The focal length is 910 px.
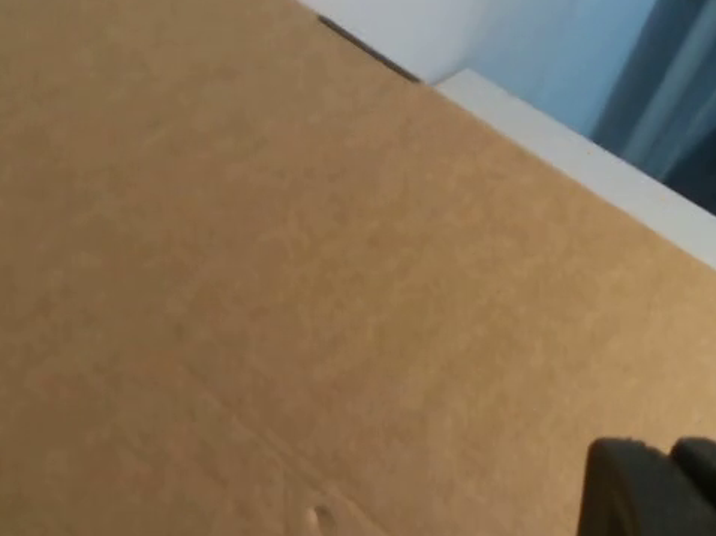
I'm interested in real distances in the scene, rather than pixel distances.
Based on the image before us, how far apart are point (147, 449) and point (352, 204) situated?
10.2 cm

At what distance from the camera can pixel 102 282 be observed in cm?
22.7

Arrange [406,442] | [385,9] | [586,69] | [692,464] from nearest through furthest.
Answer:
[692,464]
[406,442]
[385,9]
[586,69]

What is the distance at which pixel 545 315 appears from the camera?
0.25 metres

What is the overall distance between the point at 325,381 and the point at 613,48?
2.573 ft

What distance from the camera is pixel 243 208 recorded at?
10.09 inches

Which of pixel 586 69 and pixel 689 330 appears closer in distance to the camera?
pixel 689 330

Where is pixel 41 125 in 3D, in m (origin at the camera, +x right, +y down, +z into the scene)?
(-0.092, -0.041, 0.263)

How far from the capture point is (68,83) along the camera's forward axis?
27.9cm

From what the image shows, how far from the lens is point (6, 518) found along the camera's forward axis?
0.584 ft

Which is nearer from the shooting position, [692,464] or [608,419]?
[692,464]

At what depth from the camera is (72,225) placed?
239 millimetres

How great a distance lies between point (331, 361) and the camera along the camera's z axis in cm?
22.4

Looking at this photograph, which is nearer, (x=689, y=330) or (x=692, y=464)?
(x=692, y=464)

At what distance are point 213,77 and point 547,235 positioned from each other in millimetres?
117

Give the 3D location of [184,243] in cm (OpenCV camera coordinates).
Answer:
(-4.6, -0.7, 24.3)

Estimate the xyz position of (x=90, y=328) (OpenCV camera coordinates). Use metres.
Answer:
(-0.064, 0.015, 0.216)

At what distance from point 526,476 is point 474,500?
0.051 ft

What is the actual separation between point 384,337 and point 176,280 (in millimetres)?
56

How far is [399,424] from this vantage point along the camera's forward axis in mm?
215

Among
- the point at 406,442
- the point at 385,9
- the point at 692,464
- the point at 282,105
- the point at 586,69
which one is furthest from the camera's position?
the point at 586,69

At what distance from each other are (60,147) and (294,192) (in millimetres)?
67

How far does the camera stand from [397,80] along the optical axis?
0.32 m
